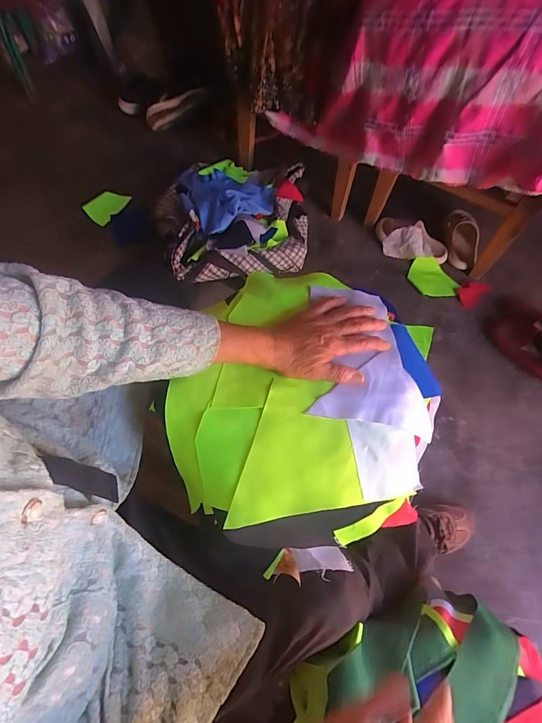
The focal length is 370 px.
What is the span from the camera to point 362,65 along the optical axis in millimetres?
676

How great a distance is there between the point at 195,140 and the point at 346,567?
1305 mm

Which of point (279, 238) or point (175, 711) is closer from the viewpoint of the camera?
point (175, 711)

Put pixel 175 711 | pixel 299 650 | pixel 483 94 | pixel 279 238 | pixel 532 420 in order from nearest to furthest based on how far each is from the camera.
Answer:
pixel 175 711 < pixel 299 650 < pixel 483 94 < pixel 532 420 < pixel 279 238

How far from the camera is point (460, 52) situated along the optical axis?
60.7 cm

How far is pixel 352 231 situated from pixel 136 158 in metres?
0.869

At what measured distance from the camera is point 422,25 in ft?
1.956

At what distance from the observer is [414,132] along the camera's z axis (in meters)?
0.718

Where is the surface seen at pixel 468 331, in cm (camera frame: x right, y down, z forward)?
(53.6, -8.1, 99.9)

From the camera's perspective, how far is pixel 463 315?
1.019 metres

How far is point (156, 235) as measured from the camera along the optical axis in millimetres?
1132

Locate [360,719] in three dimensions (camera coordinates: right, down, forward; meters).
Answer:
(0.074, 0.293, 0.301)

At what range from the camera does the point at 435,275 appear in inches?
42.26

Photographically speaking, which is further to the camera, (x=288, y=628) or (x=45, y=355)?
(x=288, y=628)

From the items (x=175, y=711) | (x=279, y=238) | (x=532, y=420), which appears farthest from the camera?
(x=279, y=238)

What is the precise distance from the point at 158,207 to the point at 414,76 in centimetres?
75.8

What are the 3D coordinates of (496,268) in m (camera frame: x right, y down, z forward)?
(0.627, -0.258, 1.021)

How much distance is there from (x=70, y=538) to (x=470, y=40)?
866mm

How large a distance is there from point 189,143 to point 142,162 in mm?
234

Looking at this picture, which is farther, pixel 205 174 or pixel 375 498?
pixel 205 174

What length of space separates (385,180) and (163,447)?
0.848m

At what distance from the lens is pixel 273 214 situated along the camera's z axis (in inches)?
41.92

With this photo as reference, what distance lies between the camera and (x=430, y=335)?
0.995 meters
